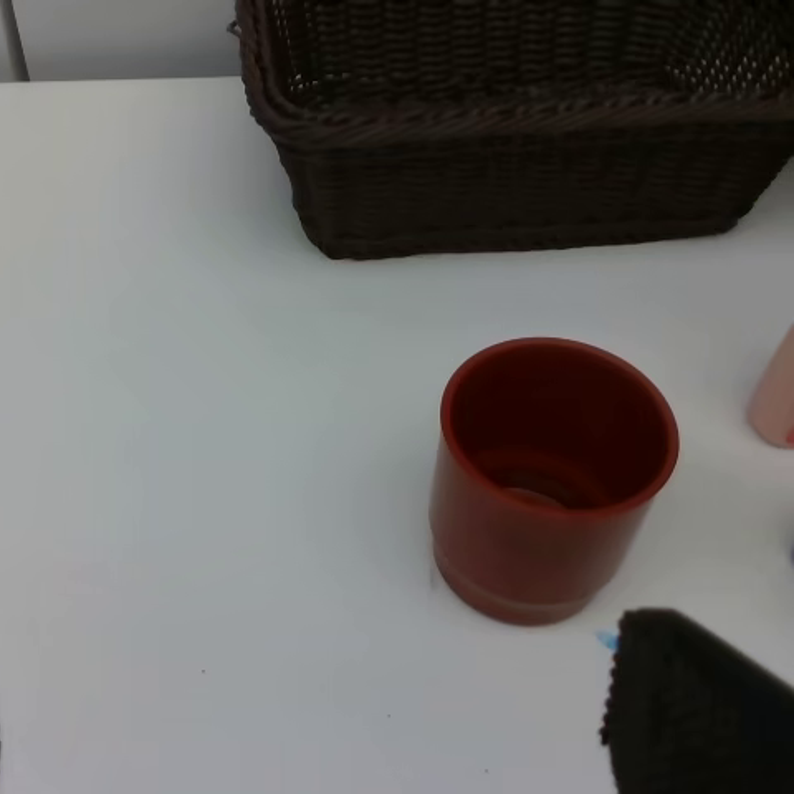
<question>distance left right from fingers to the red cup at (556,470), in metres?</question>
<answer>Right: 0.122 m.</answer>
<question>How far does the camera sit from the red cup at (556,470), in metres?</question>
<answer>About 0.441 m.</answer>
